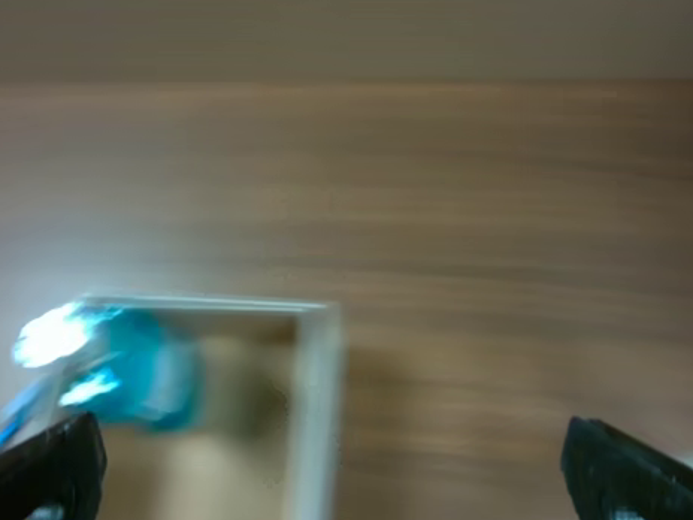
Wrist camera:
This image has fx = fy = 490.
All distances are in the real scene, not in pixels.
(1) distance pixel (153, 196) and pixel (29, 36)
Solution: Estimated: 22 cm.
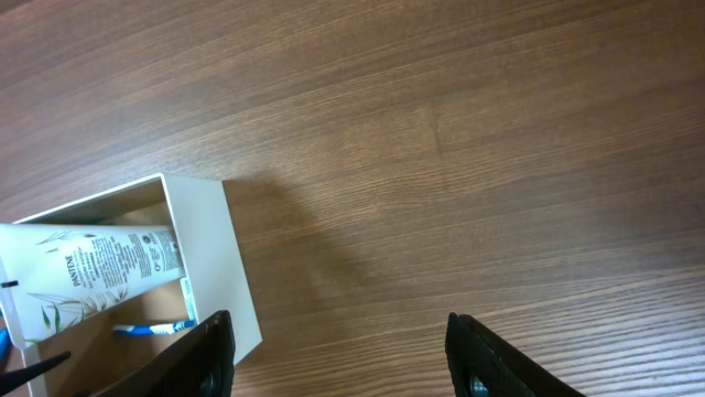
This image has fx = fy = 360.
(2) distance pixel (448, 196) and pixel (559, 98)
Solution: Estimated: 14 cm.
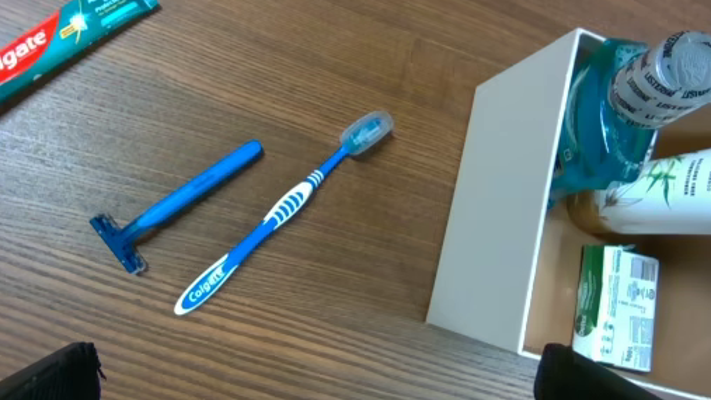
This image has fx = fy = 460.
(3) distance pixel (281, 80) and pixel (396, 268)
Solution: Estimated: 15 cm.
